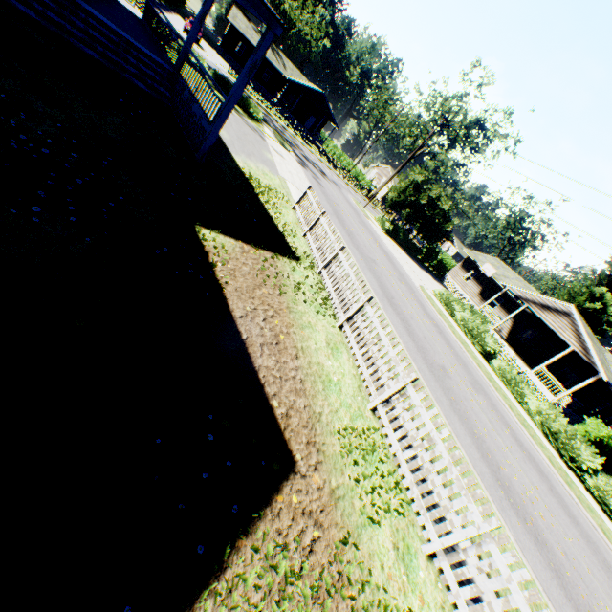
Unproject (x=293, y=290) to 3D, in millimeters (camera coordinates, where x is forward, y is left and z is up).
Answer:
(7992, 337, 412)

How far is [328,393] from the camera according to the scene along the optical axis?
6.03 metres

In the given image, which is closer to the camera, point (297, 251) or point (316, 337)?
point (316, 337)

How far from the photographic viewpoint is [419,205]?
32625 mm

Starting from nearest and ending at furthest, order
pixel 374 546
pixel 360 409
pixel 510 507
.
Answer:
pixel 374 546
pixel 360 409
pixel 510 507

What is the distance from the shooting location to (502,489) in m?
8.50

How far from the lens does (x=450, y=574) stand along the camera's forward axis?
4496 mm

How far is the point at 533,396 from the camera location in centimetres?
1800

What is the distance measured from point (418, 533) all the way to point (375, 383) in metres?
2.71

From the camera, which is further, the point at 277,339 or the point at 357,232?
the point at 357,232

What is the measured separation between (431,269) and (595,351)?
70.2 ft

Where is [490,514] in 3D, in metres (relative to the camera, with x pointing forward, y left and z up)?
(6.83, -4.11, -4.66)

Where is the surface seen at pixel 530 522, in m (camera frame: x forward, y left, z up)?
(8.22, -6.02, -5.82)

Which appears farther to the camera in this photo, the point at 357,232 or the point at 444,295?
the point at 444,295

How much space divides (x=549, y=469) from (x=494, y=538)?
1247 centimetres

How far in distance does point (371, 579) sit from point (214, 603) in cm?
216

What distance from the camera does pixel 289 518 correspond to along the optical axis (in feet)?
12.2

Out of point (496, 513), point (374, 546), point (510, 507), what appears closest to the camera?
point (374, 546)

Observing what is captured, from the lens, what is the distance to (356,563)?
3910 mm

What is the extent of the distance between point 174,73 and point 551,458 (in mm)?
23194

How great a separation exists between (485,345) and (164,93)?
72.6 ft

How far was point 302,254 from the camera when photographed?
10398 mm

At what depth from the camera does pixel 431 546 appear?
4766 mm
